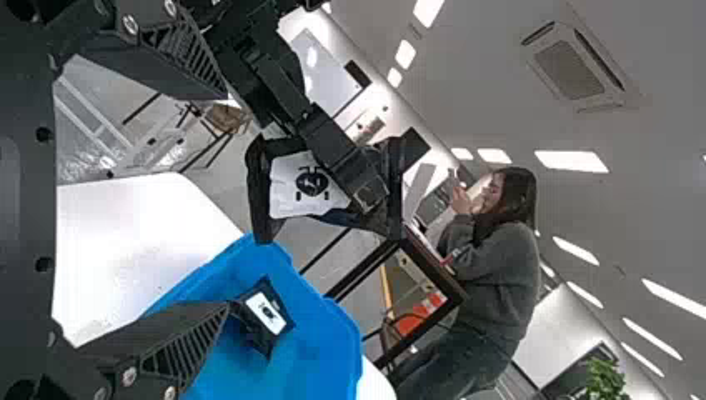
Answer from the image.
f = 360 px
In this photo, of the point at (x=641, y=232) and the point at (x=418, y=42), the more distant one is the point at (x=418, y=42).
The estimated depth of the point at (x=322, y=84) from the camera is 6.50 m.
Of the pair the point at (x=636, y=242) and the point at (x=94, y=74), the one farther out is the point at (x=636, y=242).
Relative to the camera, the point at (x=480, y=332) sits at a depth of 1.34 m.
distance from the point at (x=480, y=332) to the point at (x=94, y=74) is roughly 2.99 m
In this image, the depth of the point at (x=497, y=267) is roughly 1.31 m.
